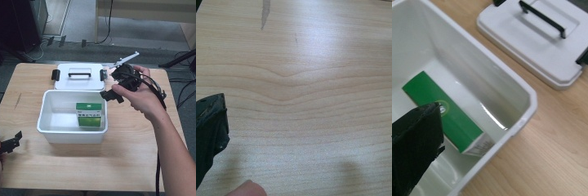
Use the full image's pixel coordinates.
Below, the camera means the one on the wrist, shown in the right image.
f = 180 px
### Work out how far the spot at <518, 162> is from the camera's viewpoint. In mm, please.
283mm

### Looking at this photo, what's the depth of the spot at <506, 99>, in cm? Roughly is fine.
26cm

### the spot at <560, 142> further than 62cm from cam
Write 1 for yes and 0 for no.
0

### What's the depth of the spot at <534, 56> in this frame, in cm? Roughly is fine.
32cm

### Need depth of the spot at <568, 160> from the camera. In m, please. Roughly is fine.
0.27m

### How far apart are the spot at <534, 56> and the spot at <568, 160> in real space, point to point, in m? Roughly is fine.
0.19m

